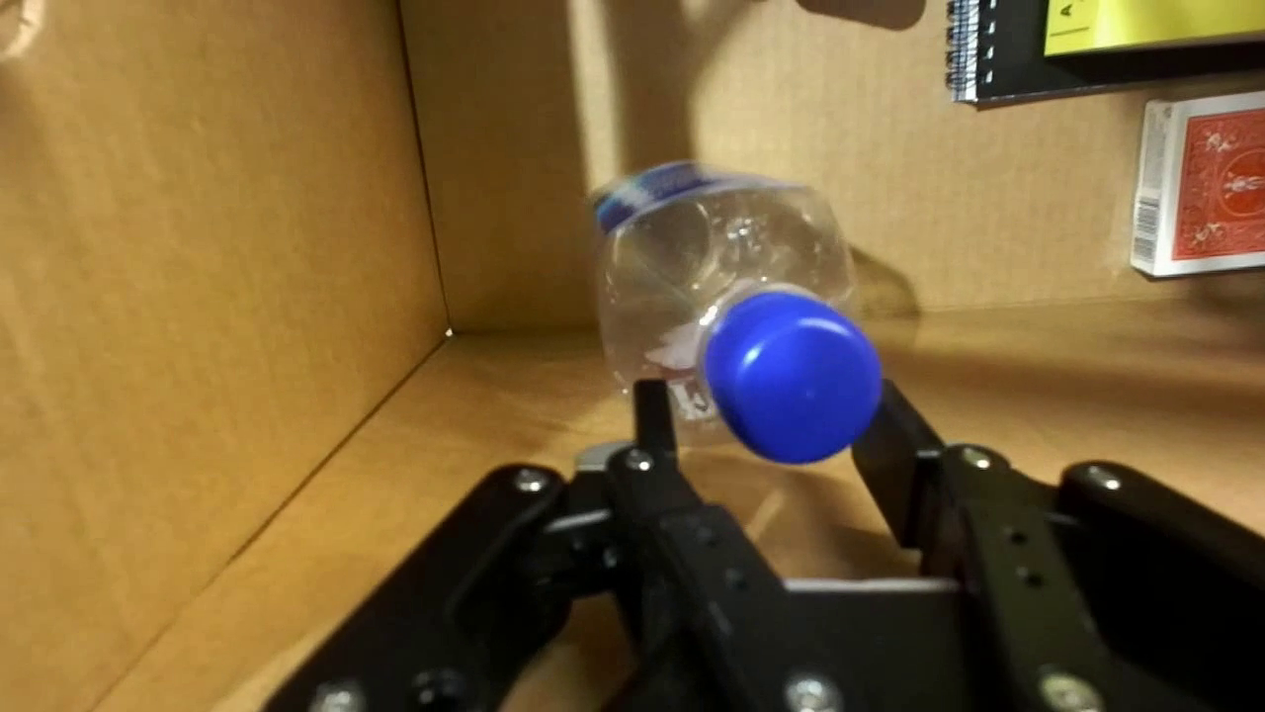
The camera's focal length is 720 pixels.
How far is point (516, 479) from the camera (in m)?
0.117
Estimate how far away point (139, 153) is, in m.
0.137
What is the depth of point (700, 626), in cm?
8.2
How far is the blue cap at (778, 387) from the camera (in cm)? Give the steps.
Actual size ≈ 3.1 cm
Opposite edges: (733, 434), (848, 318)
Size in pixels = √((848 - 733)² + (434 - 318)²) = 163 px
Distance from the camera = focal length × actual size / size in pixels = 720 × 3.1 / 163 = 13.7 cm
